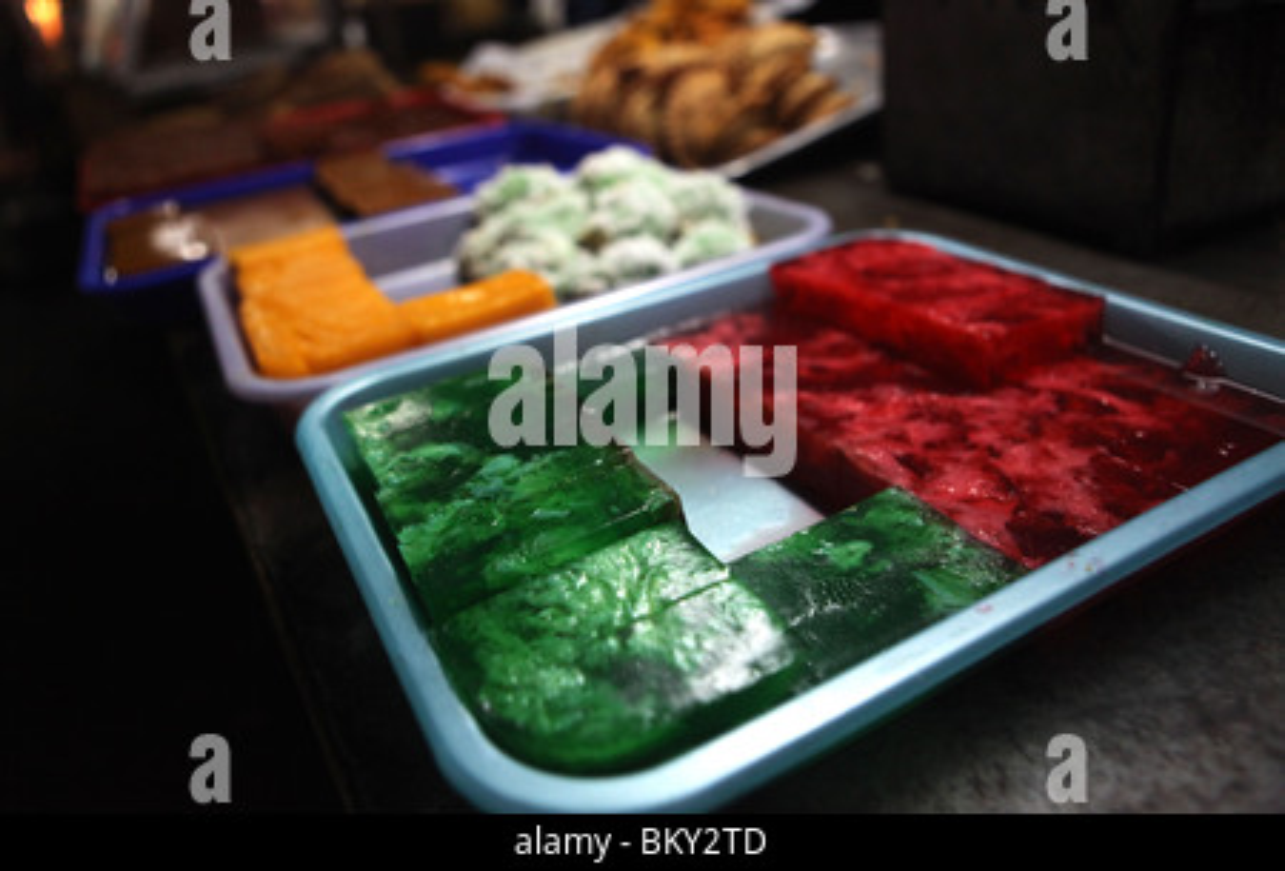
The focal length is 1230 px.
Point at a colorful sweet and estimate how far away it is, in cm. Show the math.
Location: (618, 658)
Endpoints: (452, 681), (783, 632)
Apparent size = √((783 − 452)² + (681 − 632)²) = 335 px
Real size ≈ 8.8 cm
Distance from the camera = focal length × real size / apparent size = 1230 × 8.8 / 335 = 32.3 cm
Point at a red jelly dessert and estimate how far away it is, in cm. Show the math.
Location: (995, 435)
Endpoints: (675, 344), (1275, 441)
Apparent size = √((1275 − 675)² + (441 − 344)²) = 608 px
Real size ≈ 20.4 cm
Distance from the camera = focal length × real size / apparent size = 1230 × 20.4 / 608 = 41.3 cm
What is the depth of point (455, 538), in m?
0.367
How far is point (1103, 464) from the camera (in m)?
0.396
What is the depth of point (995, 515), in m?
0.378
